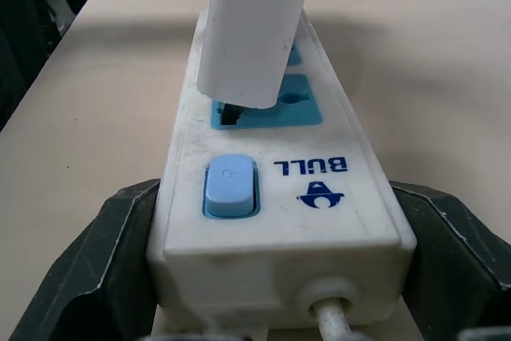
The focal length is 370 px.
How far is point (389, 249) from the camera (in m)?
0.070
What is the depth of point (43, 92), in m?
0.200
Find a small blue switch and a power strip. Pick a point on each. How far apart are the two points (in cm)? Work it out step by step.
Small blue switch: at (231, 172), depth ≈ 8.2 cm
Power strip: at (328, 234), depth ≈ 7.2 cm
Gap in the image plane ≈ 2.3 cm
Depth gap = 8.2 - 7.2 = 1.0 cm
Total distance = √(gap in the image plane² + depth gap²) = √(2.3² + 1.0²) = 2.5 cm
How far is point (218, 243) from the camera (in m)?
0.072
